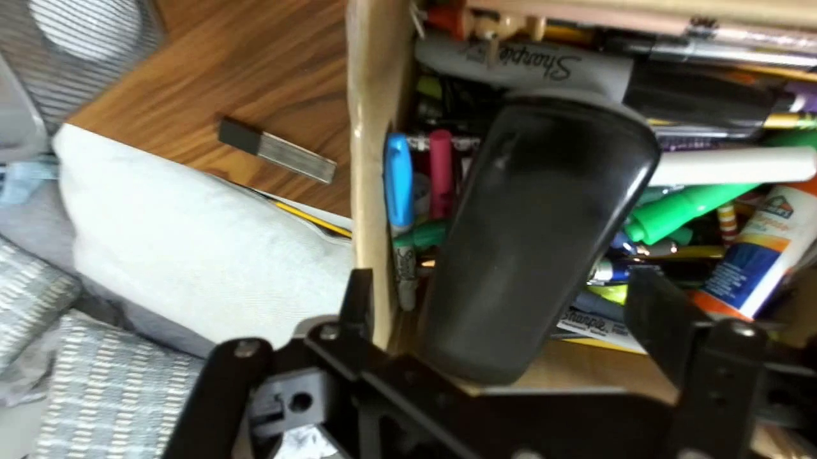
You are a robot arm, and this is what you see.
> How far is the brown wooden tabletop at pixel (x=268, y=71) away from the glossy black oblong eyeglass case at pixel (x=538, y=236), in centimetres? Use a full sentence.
Going straight from the brown wooden tabletop at pixel (x=268, y=71) to the glossy black oblong eyeglass case at pixel (x=538, y=236) covers 17.3 cm.
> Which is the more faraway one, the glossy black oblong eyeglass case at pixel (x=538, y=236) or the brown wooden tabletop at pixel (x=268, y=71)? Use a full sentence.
Given the glossy black oblong eyeglass case at pixel (x=538, y=236) and the brown wooden tabletop at pixel (x=268, y=71), the farther one from the lens is the brown wooden tabletop.
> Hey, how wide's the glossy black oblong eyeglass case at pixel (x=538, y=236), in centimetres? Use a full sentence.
A gripper closing on the glossy black oblong eyeglass case at pixel (x=538, y=236) needs an opening of about 5.5 cm.
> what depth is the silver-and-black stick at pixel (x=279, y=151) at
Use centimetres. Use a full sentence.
Along the camera's viewing axis, the silver-and-black stick at pixel (x=279, y=151) is 27.8 cm out.
